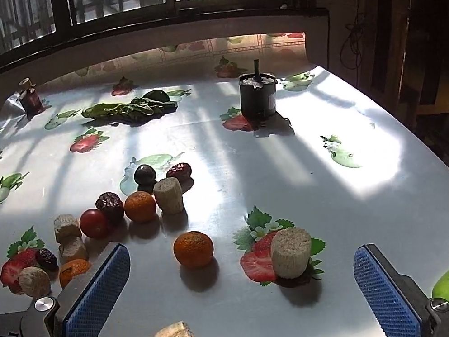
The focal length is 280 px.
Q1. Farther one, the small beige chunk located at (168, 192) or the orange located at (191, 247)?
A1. The small beige chunk lies farther out.

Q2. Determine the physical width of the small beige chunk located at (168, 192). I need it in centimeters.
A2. About 2.8 cm.

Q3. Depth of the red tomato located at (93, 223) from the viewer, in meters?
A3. Roughly 0.238 m.

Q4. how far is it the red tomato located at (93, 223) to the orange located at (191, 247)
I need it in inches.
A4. Approximately 4.3 in.

